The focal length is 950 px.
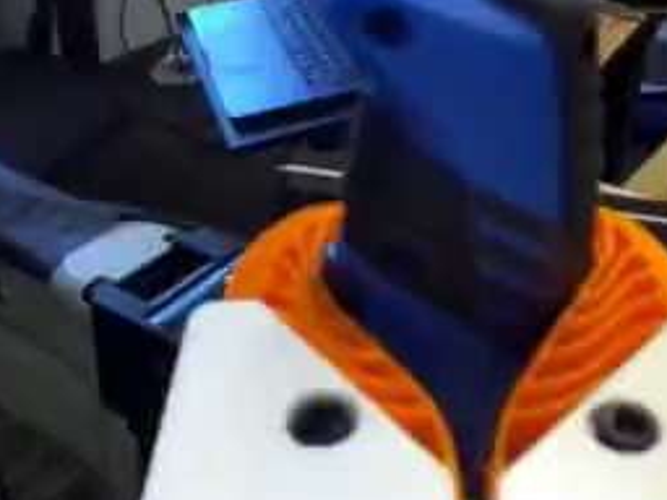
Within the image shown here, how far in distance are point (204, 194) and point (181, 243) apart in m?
2.146

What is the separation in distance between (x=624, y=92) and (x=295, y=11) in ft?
2.238

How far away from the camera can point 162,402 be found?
1.318ft

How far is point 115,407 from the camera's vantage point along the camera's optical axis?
423 millimetres

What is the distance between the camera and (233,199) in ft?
8.309

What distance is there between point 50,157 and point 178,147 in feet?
3.160

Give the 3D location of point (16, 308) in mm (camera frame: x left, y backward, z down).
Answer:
(139, -447, 25)

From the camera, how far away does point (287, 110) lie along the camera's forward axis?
101.3cm

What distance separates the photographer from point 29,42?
2.230 metres

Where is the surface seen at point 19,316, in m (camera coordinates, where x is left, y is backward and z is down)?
(0.138, -0.449, 0.028)

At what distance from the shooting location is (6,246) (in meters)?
0.435

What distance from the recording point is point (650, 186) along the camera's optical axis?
1.025 m

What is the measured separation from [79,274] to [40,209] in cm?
5.3

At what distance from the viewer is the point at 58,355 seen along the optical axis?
0.442m

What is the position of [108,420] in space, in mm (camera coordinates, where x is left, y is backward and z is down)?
(96, -437, 73)

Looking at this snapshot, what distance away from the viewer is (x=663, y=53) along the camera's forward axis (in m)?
2.544
